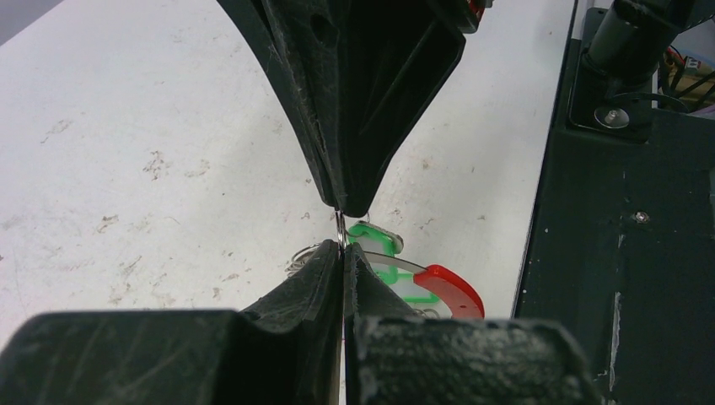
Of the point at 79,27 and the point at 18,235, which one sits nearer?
the point at 18,235

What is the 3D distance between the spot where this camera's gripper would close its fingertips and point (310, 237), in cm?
16.2

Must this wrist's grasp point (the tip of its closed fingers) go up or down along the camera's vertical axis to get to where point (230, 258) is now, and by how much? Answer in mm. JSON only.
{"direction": "down", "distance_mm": 26}

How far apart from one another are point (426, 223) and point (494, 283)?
71mm

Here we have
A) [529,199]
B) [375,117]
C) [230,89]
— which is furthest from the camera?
[230,89]

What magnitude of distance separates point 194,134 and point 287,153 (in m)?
0.107

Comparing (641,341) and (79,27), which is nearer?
(641,341)

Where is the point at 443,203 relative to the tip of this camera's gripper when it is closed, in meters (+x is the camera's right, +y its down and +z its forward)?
(0.081, -0.020, 0.166)

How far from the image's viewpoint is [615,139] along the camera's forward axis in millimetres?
336

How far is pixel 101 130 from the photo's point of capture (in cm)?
39.3

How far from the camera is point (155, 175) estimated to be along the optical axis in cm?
35.5

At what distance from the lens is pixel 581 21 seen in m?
0.431

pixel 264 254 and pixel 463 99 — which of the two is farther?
pixel 463 99

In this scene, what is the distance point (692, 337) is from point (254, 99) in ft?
1.404

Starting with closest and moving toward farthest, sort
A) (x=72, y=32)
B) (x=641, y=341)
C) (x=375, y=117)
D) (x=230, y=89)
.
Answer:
(x=375, y=117), (x=641, y=341), (x=230, y=89), (x=72, y=32)

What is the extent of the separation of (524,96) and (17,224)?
0.508m

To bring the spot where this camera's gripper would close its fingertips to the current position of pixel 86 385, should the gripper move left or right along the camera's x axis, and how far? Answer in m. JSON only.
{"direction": "left", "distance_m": 0.017}

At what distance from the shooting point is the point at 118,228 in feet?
1.071

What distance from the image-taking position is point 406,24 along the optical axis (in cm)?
11.4

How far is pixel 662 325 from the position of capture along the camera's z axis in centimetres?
25.2

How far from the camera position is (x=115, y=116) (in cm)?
40.4

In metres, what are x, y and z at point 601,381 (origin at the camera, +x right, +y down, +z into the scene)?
(0.162, 0.115, 0.237)

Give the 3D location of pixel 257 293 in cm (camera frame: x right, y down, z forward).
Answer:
(-7.7, 6.7, 28.6)

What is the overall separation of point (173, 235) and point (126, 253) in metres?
0.041

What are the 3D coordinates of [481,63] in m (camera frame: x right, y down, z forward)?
(0.140, -0.159, 0.404)

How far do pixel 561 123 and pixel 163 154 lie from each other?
0.397 m

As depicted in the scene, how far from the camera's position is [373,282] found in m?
0.098
